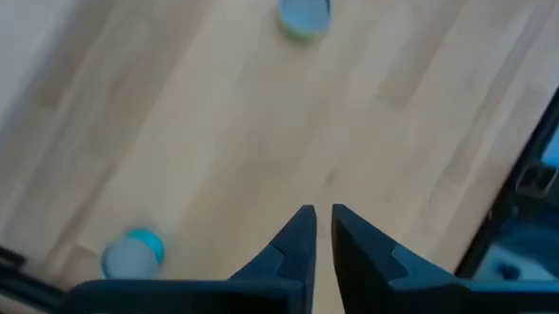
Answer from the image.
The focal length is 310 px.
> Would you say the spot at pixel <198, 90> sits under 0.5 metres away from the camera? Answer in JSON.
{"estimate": true}
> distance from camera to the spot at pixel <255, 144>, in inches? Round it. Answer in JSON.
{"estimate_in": 16}
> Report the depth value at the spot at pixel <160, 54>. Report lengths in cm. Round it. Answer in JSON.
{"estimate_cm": 39}
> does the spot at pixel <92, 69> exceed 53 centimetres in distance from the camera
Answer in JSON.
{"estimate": false}
